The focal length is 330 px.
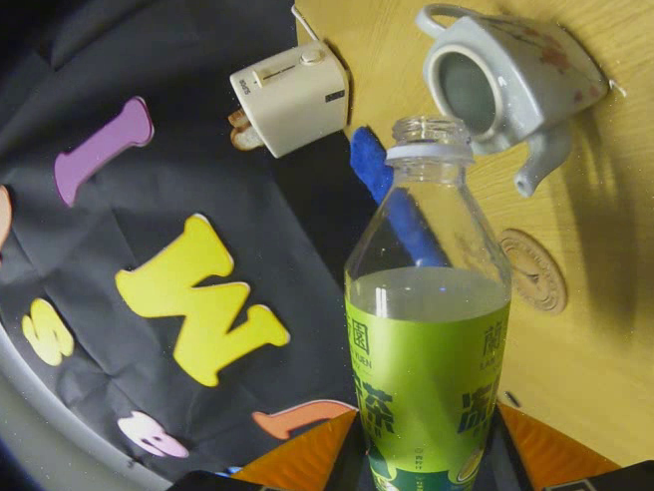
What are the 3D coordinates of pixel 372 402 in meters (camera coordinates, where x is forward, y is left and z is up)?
(0.099, -0.013, -0.062)

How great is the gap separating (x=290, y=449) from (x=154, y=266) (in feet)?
2.131

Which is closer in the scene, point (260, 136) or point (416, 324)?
point (416, 324)

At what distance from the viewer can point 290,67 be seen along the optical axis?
36.7 centimetres

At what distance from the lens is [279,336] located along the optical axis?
24.70 inches

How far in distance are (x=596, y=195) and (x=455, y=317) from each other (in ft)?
0.483

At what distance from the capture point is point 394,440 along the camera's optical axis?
0.309ft

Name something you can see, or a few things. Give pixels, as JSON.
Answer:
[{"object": "open teapot", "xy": [507, 82]}, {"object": "water bottle", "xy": [429, 351]}]

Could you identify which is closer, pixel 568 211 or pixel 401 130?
pixel 401 130

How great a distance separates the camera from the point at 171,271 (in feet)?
2.070

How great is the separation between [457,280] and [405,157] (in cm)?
4.8

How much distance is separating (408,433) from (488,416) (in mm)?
34

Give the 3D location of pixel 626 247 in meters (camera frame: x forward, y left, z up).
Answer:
(0.129, -0.176, 0.004)

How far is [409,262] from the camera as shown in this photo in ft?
0.292

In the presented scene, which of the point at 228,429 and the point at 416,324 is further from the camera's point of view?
the point at 228,429

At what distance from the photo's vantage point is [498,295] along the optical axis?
0.085 m

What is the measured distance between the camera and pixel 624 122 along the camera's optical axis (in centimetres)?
9.4

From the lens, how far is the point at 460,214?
0.304 feet
